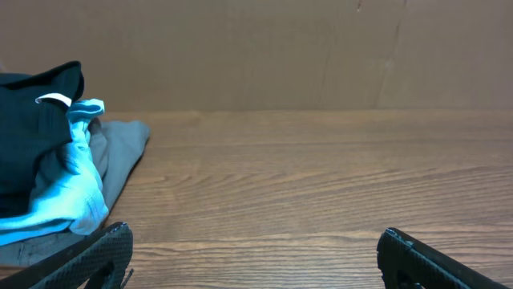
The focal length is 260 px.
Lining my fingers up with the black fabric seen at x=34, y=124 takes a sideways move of 23.2 centimeters left.
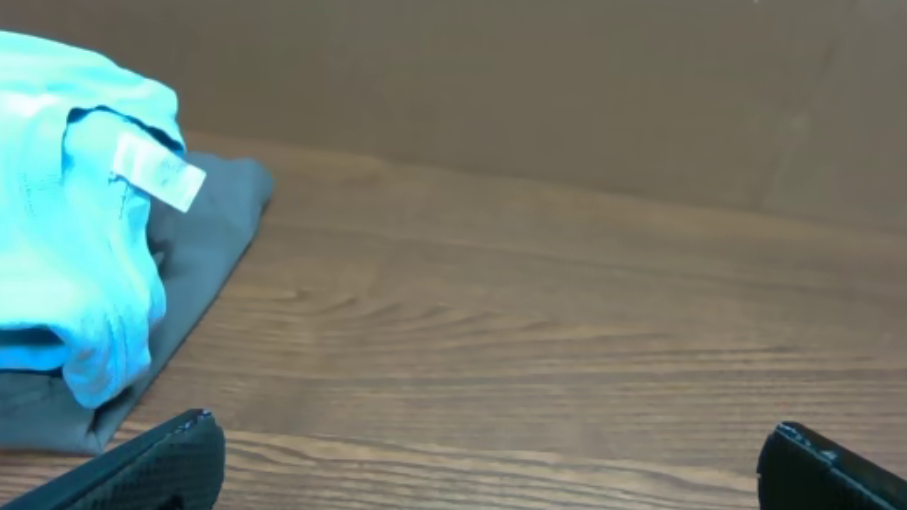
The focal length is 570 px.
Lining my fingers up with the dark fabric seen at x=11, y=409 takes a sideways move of 21.4 centimeters left.
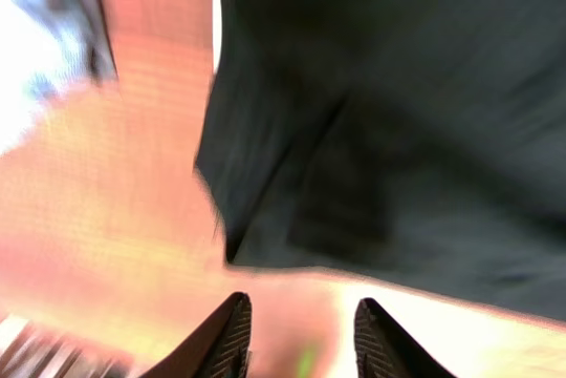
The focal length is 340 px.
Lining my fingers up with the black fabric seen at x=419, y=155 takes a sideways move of 5.9 centimeters right.
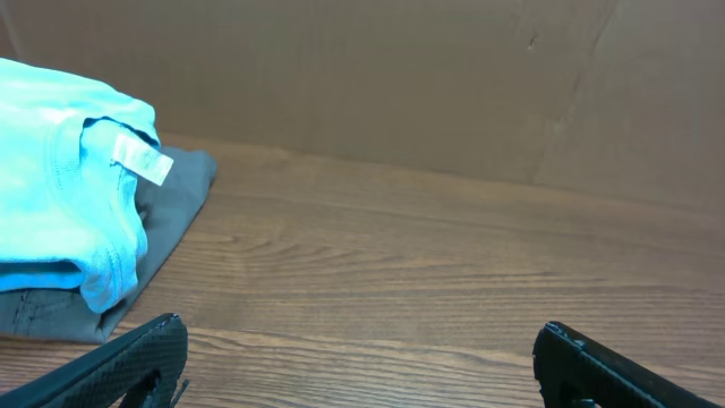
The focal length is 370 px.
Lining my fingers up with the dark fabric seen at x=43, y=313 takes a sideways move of 21.7 centimeters left.
